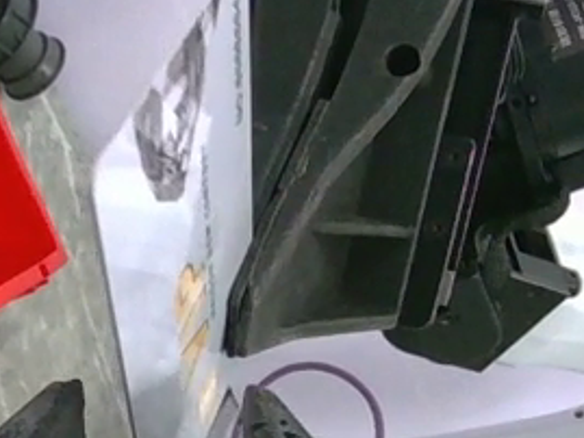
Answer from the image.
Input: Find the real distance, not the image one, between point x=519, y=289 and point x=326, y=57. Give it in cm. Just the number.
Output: 18
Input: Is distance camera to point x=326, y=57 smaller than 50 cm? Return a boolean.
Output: true
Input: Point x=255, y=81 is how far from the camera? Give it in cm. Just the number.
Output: 22
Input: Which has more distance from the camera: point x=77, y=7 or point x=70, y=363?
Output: point x=77, y=7
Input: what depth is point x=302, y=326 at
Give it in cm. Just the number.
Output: 20
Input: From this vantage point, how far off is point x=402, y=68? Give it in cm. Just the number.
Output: 22
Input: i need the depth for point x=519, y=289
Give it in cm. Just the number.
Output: 37
